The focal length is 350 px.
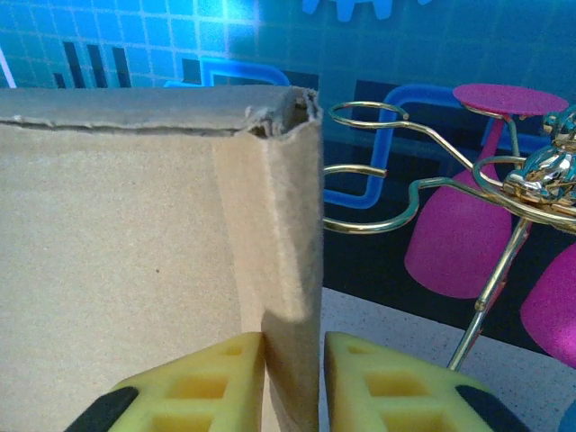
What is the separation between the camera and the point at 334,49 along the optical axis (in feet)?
1.150

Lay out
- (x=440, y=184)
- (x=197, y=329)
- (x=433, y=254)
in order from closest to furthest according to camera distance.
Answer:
(x=197, y=329)
(x=440, y=184)
(x=433, y=254)

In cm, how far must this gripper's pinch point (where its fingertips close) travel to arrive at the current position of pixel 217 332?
4.3

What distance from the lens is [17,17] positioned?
0.482m

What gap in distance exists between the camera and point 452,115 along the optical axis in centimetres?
34.0

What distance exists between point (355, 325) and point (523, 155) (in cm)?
27.4

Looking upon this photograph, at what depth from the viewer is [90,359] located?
0.144 metres

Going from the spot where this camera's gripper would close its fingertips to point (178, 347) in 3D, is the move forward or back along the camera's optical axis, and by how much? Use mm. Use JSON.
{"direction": "forward", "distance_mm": 39}

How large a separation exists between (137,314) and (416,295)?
1.335ft

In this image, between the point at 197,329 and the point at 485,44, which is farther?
the point at 485,44

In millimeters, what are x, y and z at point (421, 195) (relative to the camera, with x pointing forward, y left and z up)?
(392, -147, 27)

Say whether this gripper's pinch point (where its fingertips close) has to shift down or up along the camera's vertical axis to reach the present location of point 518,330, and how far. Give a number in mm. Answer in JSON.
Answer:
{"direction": "down", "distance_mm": 103}

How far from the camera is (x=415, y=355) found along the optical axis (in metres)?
0.428

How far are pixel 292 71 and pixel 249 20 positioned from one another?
2.71 inches

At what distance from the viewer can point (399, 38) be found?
1.064 feet

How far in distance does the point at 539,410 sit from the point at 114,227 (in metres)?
0.464

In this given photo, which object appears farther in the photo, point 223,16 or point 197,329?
point 223,16

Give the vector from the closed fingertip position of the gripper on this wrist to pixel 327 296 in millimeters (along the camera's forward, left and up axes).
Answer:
(410, -53, -75)

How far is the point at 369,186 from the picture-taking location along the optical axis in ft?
1.353

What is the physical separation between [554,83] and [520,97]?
76 millimetres

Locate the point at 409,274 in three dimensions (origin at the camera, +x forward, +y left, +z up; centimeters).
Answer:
(45.3, -15.4, -7.1)

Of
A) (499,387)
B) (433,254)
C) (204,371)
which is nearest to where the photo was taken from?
(204,371)

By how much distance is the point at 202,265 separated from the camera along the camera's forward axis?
0.118 metres

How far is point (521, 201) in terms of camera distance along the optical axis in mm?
169

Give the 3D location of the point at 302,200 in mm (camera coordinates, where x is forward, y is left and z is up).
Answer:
(69, -3, 4)

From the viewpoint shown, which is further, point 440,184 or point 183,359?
point 440,184

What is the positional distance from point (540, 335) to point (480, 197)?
18.7cm
